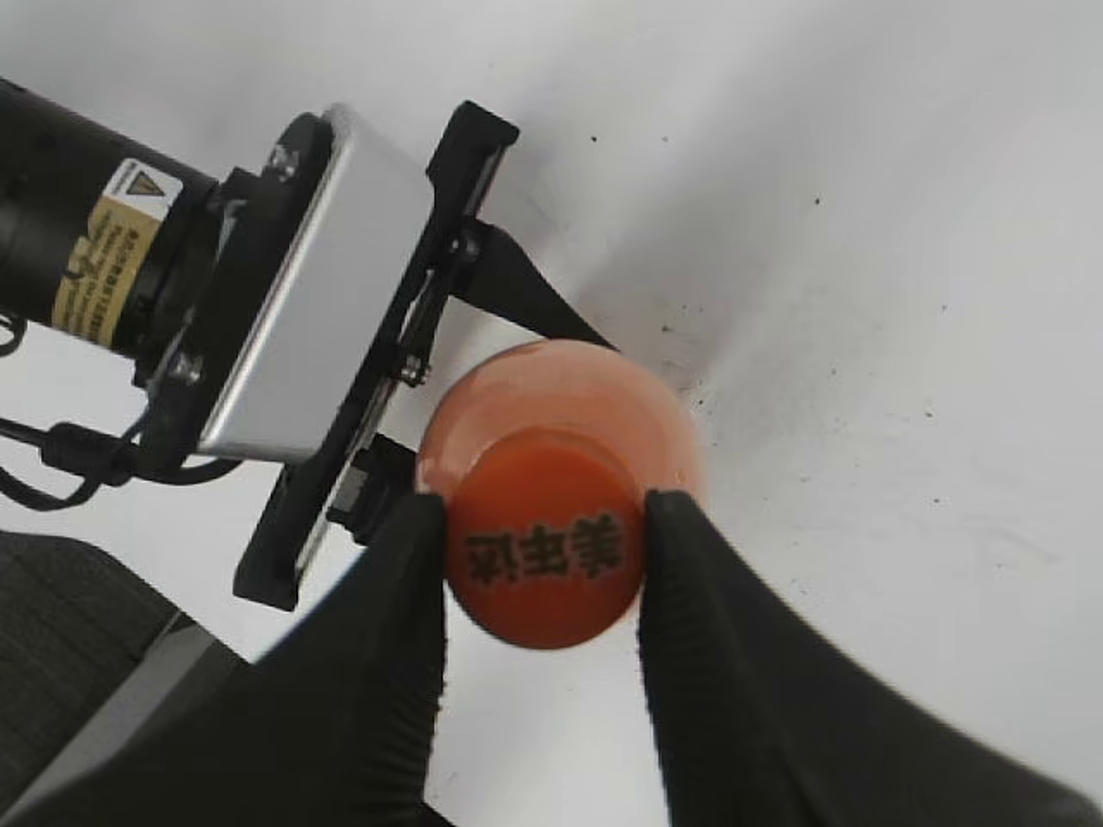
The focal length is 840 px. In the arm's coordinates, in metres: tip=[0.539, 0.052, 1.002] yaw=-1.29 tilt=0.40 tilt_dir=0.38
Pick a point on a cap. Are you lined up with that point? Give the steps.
Cap: at (547, 559)
Spot straight below the gripper: (546, 558)
Gap right in the picture ≈ 0.000 m
Gap up in the picture ≈ 0.001 m
Picture right, in the arm's axes = (cos(yaw), sin(yaw)) = (cos(-1.29), sin(-1.29)) = (0.277, -0.961)
Picture up, in the arm's axes = (-sin(yaw), cos(yaw)) = (0.961, 0.277)
Move = gap right × picture right + gap up × picture up = 0.000 × (0.277, -0.961) + 0.001 × (0.961, 0.277) = (0.001, 0.000) m
New position = tip + move = (0.539, 0.052) + (0.001, 0.000) = (0.540, 0.052) m
Length of the move = √(0.001² + 0.000²) = 0.001 m
Lined up (within 0.02 m)? 0.001 < 0.02, so yes
